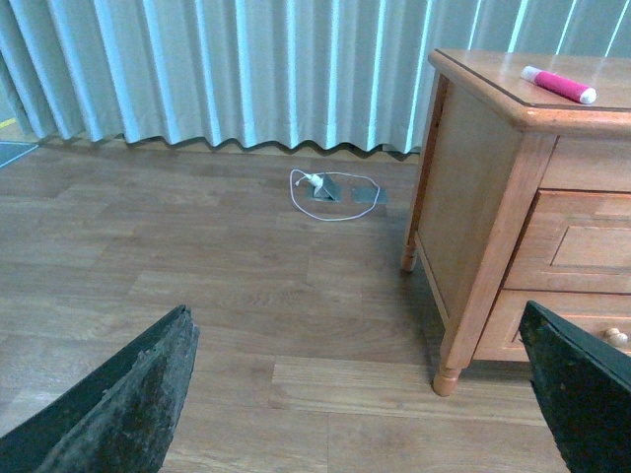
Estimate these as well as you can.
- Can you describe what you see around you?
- I see a room with a wood-look floor and a pale blue pleated curtain along the back. On the right is a brown wooden cabinet with drawers and a pink and white marker-like object on top. A white cable lies on the floor near the curtain, by what look like floor outlet plates.
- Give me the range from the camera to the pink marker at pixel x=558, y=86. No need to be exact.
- 433 millimetres or so.
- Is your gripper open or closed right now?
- It's open.
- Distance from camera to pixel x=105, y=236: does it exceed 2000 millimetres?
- No
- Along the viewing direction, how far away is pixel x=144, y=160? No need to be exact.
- Somewhere near 1494 millimetres.
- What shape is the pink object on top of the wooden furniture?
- A long, thin cylinder.
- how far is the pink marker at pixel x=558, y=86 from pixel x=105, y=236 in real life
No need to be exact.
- I'd say 1064 millimetres.
